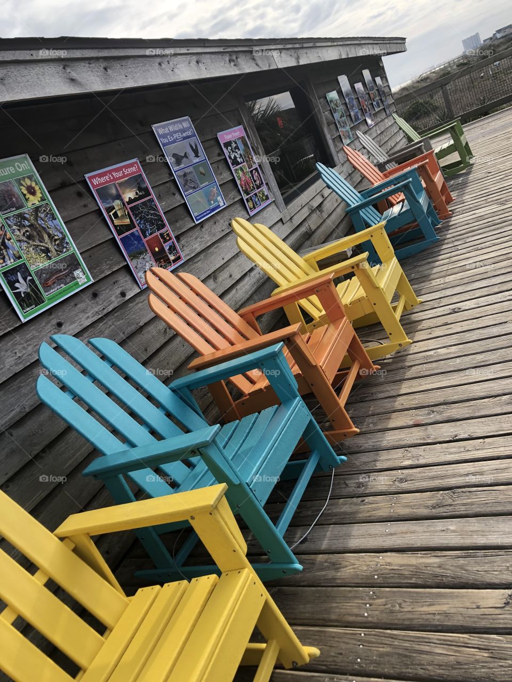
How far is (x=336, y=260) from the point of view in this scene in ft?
11.7

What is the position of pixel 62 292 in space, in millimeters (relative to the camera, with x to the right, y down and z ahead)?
(-843, -211, 2260)

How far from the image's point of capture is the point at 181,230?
3080 millimetres

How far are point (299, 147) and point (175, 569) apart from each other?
4731mm

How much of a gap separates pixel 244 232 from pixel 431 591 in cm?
227

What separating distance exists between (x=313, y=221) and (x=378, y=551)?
3.75 metres

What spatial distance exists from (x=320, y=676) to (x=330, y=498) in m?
0.72

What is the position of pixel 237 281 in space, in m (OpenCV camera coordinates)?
(-0.13, -0.41, 3.54)

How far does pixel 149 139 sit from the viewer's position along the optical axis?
118 inches

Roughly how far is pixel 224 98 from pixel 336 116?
2.77m

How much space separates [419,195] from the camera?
4430 millimetres

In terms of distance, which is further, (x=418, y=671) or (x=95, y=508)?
(x=95, y=508)

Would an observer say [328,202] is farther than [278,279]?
Yes

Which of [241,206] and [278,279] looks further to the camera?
[241,206]

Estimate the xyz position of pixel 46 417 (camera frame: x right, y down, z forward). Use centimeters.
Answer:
(-84, 31, 208)

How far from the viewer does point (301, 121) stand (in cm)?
575

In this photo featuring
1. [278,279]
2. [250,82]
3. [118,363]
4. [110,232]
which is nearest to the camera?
[118,363]

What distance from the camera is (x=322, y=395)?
226 cm

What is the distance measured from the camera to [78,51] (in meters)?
2.12

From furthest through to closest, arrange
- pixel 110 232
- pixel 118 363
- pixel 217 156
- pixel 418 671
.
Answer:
pixel 217 156 → pixel 110 232 → pixel 118 363 → pixel 418 671

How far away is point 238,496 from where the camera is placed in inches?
63.1

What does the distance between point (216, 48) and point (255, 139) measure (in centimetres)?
102

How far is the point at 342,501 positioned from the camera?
2.00m
